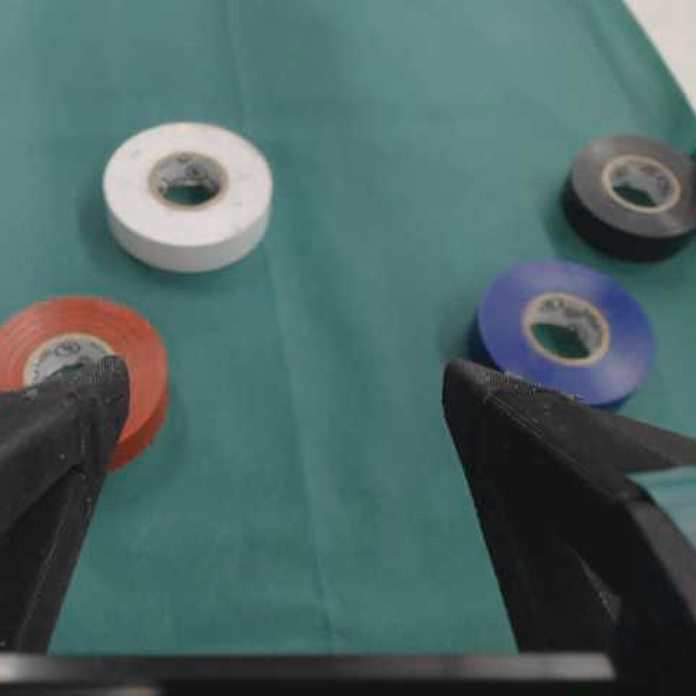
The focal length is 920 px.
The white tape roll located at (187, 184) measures 7.4 centimeters across.
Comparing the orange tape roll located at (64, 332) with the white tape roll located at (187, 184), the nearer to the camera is the orange tape roll.
